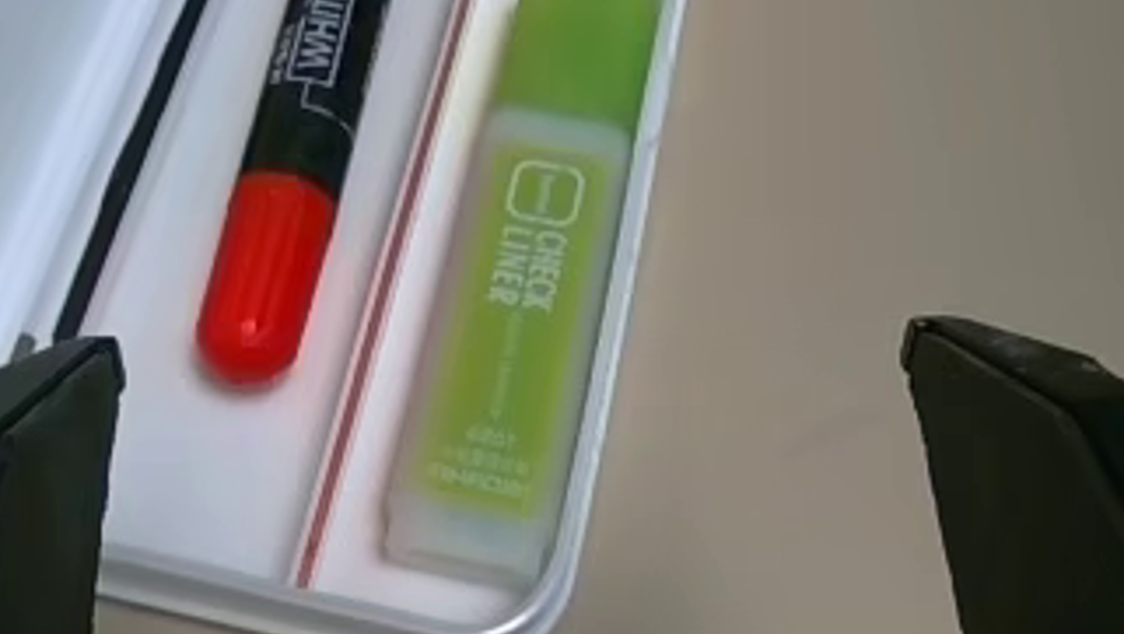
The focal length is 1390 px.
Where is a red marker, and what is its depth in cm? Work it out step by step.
Location: (281, 215)
Edges: (267, 74), (361, 99)
Span in the image = √((361 - 267)² + (99 - 74)²) = 97 px
Actual span ≈ 1.6 cm
Depth = focal length × actual span / span in the image = 1390 × 1.6 / 97 = 22.9 cm
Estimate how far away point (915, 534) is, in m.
0.211
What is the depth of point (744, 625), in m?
0.204
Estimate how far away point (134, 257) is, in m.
0.227
